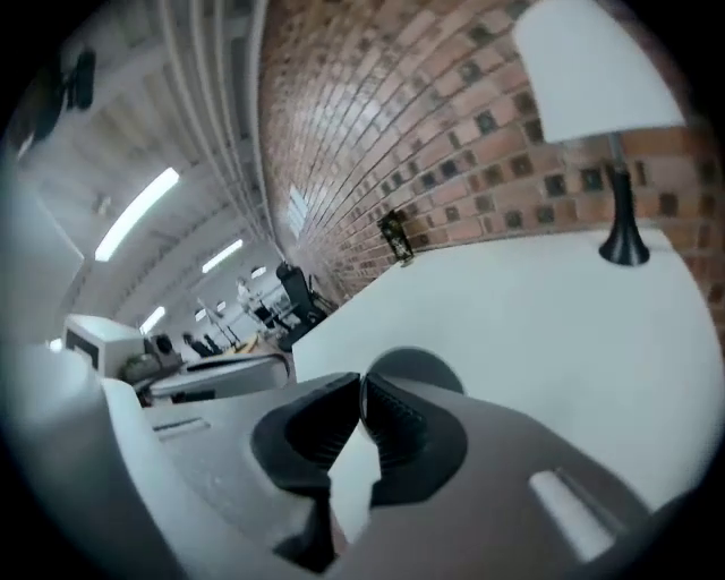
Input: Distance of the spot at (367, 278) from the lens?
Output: ~130.0 cm
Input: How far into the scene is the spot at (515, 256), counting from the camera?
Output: ~29.8 cm
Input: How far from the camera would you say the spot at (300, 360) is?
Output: ~44.3 cm
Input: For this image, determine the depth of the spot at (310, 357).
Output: ~43.2 cm
